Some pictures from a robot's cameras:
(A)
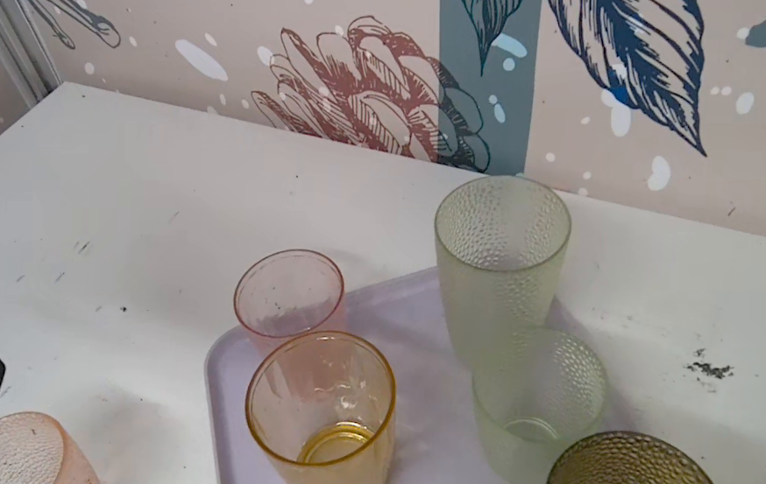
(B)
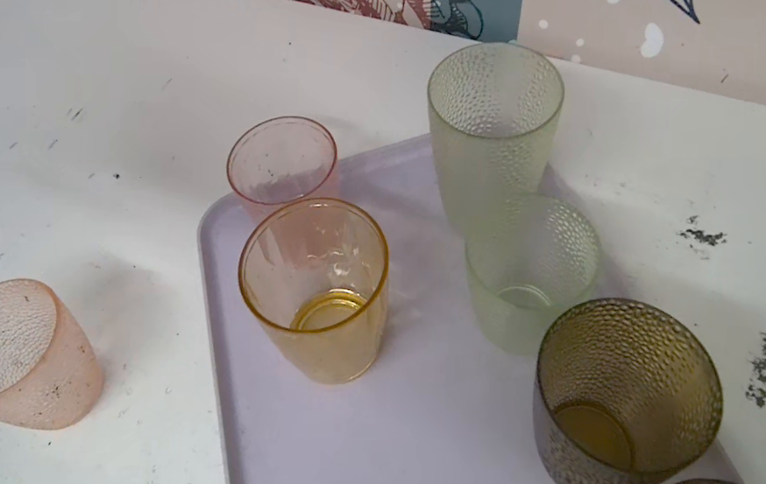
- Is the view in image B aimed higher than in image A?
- no
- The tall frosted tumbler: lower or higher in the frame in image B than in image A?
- higher
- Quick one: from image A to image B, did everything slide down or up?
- up
